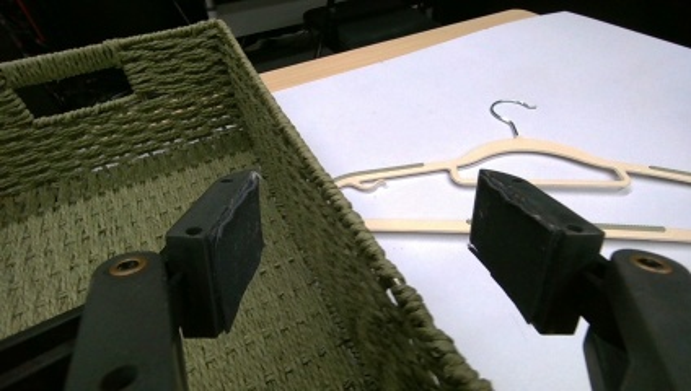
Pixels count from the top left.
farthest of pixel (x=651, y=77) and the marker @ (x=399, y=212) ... no marker visible
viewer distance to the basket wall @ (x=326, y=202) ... 158 mm
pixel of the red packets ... can't see any red packets
